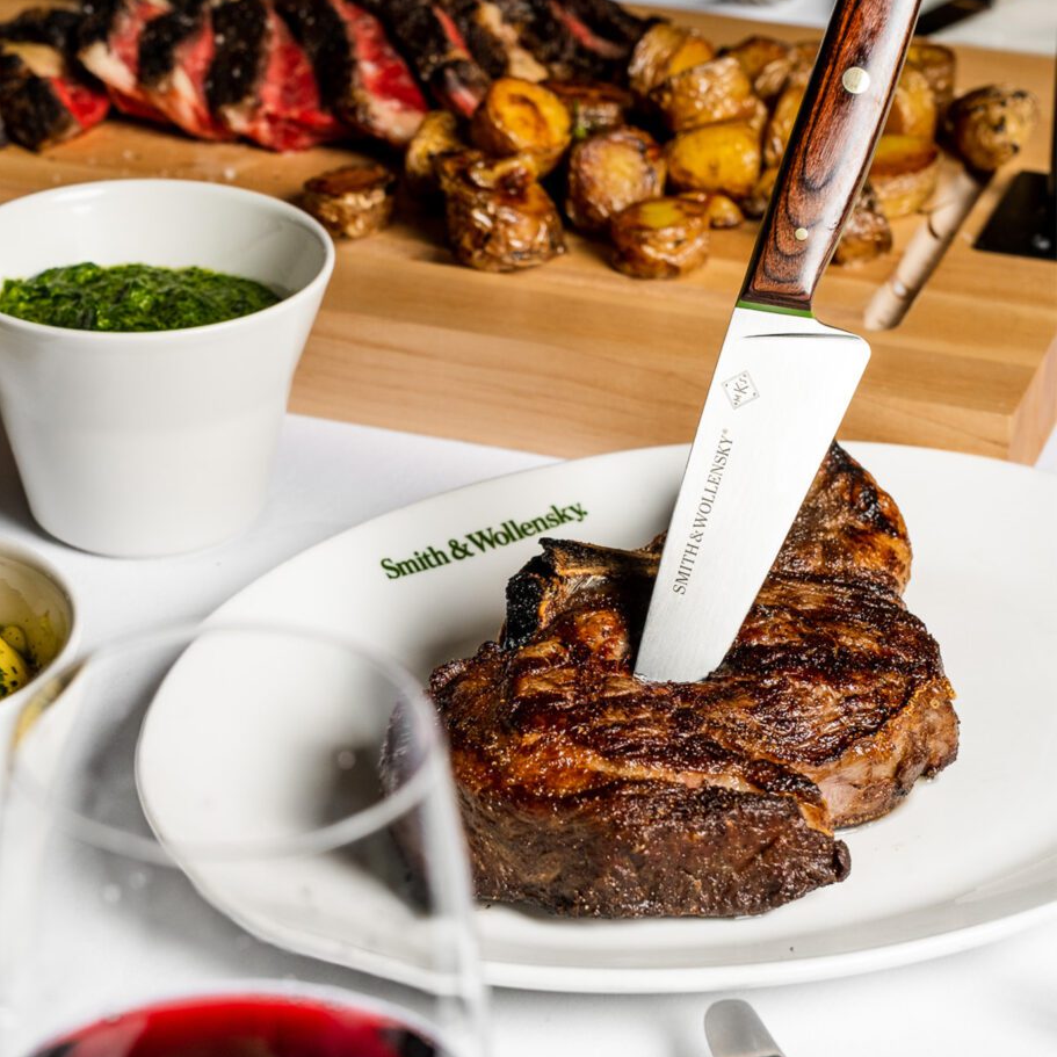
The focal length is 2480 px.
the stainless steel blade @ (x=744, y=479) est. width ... 1.1 inches
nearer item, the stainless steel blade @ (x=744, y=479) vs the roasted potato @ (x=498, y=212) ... the stainless steel blade
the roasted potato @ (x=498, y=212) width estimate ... 1.4 inches
